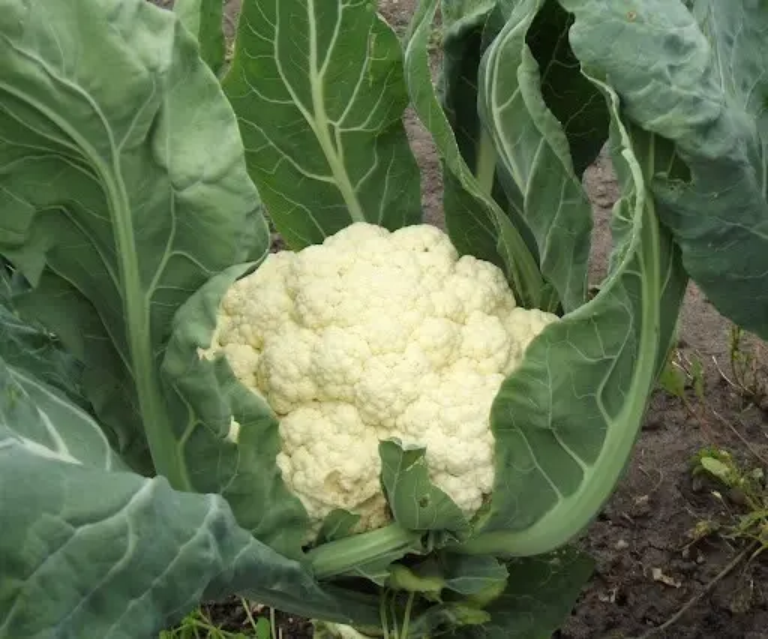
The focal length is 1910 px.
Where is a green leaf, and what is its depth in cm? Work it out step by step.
Position in the image: (228, 426)
Opposite edges: (183, 306), (288, 555)
Apparent span = √((288 - 183)² + (555 - 306)²) = 270 px
Real span ≈ 13.9 cm
Depth = focal length · real span / apparent span = 1910 · 13.9 / 270 = 98.3 cm
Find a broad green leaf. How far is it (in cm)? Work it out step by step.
Position in the image: (587, 365)
Opposite edges: (537, 554), (650, 135)
Apparent span = √((650 - 537)² + (554 - 135)²) = 434 px
Real span ≈ 22.7 cm
Depth = focal length · real span / apparent span = 1910 · 22.7 / 434 = 99.9 cm
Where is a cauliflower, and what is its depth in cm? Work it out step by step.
Position in the image: (377, 362)
Opposite edges: (218, 332), (500, 383)
Apparent span = √((500 - 218)² + (383 - 332)²) = 287 px
Real span ≈ 15.9 cm
Depth = focal length · real span / apparent span = 1910 · 15.9 / 287 = 105.8 cm
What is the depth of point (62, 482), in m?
0.881
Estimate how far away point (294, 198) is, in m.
1.161
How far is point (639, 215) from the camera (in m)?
0.947
